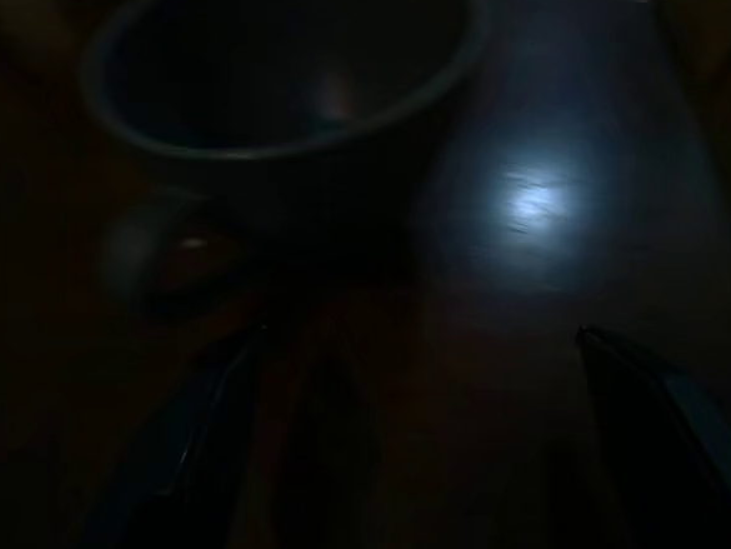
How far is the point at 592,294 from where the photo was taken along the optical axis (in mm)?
140

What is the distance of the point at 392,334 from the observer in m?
0.137

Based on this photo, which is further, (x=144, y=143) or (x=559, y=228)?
(x=559, y=228)

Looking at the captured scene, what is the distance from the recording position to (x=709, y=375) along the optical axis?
125 millimetres

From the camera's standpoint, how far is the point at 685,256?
5.72 inches

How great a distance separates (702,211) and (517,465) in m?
0.101

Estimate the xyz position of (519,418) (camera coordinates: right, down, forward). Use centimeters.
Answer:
(3.6, 3.4, 11.9)

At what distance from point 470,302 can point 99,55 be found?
110 mm

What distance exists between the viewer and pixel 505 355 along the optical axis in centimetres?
13.0

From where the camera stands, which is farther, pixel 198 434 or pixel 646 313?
pixel 646 313

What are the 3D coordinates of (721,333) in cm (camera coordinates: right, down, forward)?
(9.3, 1.5, 13.1)

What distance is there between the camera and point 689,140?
0.568 ft

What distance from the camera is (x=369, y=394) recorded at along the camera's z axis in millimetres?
128

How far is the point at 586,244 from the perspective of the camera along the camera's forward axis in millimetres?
150

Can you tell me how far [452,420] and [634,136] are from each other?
0.124 metres

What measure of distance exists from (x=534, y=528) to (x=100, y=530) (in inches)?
3.28

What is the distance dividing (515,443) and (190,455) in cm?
7.6

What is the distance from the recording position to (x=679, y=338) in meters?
0.131

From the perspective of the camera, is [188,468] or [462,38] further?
[462,38]

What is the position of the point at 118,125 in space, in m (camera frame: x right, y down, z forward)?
(-0.049, -0.030, 0.101)

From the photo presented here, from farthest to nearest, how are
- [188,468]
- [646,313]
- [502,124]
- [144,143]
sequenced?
[502,124]
[646,313]
[144,143]
[188,468]

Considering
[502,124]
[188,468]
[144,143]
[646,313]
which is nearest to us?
[188,468]

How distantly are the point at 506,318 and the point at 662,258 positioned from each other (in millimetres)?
51
